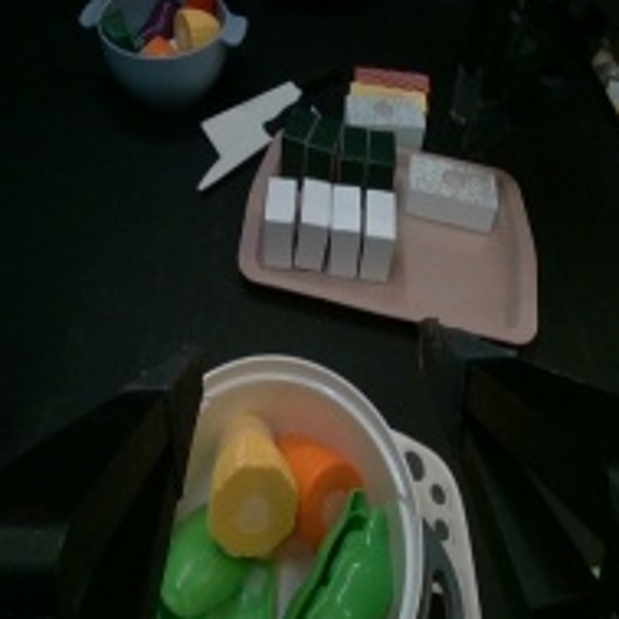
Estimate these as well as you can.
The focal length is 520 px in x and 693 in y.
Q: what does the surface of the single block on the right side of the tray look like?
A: it has a speckled, mottled grey and white pattern.
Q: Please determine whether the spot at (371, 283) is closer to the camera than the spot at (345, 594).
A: No.
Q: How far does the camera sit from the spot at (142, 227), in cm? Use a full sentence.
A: Measured from the camera, the spot at (142, 227) is 43.7 centimetres away.
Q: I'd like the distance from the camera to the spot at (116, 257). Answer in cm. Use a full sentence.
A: The spot at (116, 257) has a depth from the camera of 42.0 centimetres.
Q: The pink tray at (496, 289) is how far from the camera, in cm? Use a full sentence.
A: The distance between the lens and the pink tray at (496, 289) is 42.3 centimetres.
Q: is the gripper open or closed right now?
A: it's open
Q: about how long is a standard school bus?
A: a full-size school bus is usually around 35 to 40 feet long, or about 11 to 12 metres.
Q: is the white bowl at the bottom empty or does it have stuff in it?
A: it has stuff in it
